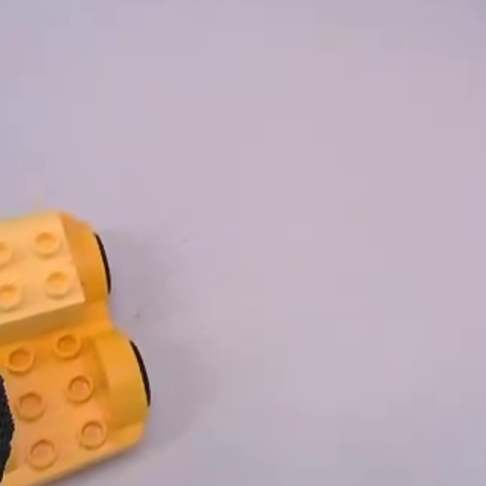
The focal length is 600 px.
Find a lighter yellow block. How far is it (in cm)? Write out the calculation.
Location: (28, 273)
Endpoints: (15, 220), (40, 334)
Size in the image = sqrt((40 - 15)**2 + (334 - 220)**2) = 117 px
True size ~ 4.2 cm
Distance from the camera = focal length * true size / size in the image = 600 * 4.2 / 117 = 21.5 cm
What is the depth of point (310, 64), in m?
0.376
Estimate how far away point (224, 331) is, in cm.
25.8
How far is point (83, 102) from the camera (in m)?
0.301
